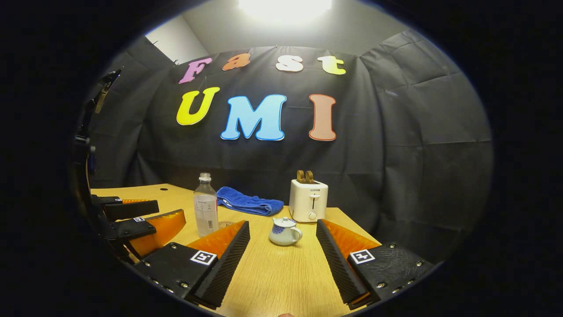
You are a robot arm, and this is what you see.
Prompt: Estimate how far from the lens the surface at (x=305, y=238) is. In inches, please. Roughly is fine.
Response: 14 inches

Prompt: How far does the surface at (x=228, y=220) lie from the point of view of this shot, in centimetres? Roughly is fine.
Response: 43 centimetres

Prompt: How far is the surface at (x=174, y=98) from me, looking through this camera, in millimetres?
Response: 706 millimetres

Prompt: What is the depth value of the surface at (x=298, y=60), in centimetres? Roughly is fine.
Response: 79 centimetres

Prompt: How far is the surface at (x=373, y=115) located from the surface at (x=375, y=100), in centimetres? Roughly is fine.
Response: 13 centimetres

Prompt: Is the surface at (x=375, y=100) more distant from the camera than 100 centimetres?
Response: No

